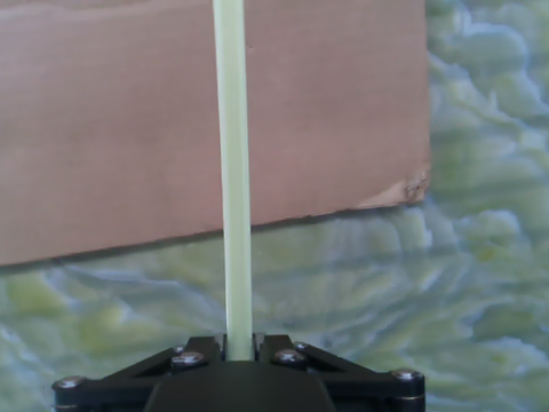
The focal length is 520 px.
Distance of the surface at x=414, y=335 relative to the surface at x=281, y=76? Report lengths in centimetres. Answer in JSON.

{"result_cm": 21.3}

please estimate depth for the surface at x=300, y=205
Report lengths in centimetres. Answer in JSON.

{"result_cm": 32.5}

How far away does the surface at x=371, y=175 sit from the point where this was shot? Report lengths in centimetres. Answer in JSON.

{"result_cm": 32.4}

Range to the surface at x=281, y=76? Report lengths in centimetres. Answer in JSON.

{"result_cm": 29.9}

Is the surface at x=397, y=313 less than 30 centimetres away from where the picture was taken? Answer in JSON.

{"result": false}

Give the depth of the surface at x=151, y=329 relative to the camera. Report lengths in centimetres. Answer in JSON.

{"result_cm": 35.7}

